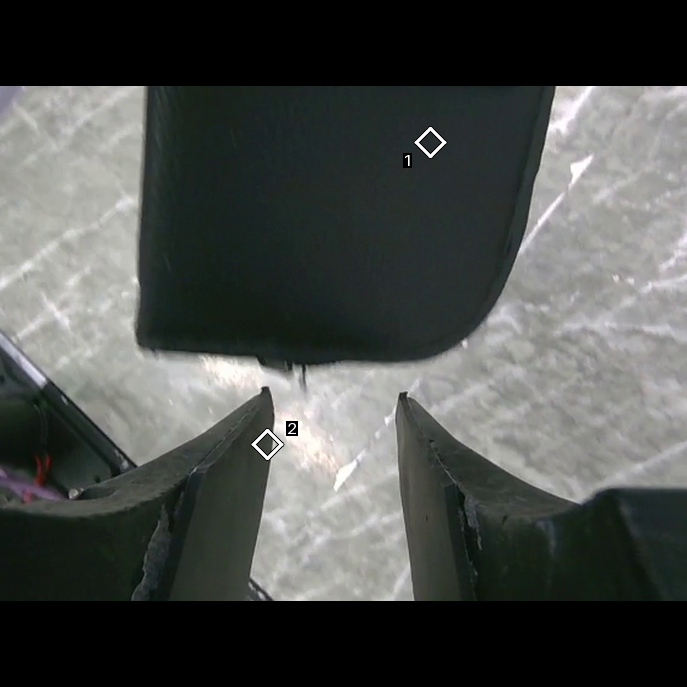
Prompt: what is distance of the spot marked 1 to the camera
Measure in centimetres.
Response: Around 10.2 centimetres.

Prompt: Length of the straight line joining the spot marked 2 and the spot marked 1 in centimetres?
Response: Around 9.1 centimetres.

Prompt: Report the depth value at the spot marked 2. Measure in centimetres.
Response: Around 14.0 centimetres.

